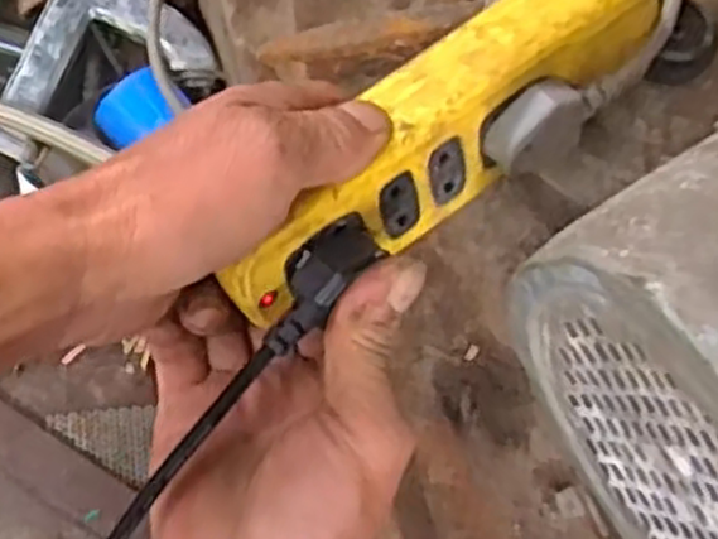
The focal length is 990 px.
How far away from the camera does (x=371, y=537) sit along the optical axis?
1.045 feet

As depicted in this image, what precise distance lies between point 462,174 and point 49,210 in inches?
6.33

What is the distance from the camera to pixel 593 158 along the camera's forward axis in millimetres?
425

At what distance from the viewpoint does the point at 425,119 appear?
345 millimetres

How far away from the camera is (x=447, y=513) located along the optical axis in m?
0.45

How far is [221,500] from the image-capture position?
0.33 meters

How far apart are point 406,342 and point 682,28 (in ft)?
0.56

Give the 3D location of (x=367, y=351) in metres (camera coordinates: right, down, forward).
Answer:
(0.002, 0.026, 0.330)

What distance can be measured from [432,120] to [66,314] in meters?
0.14

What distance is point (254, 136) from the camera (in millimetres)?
286

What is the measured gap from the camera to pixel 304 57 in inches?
17.73

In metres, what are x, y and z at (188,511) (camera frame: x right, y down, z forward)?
(-0.056, 0.079, 0.327)

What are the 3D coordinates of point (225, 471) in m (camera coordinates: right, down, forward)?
(-0.046, 0.068, 0.339)

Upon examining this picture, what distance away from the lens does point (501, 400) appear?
1.465 ft

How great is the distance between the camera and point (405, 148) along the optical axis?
1.124 ft
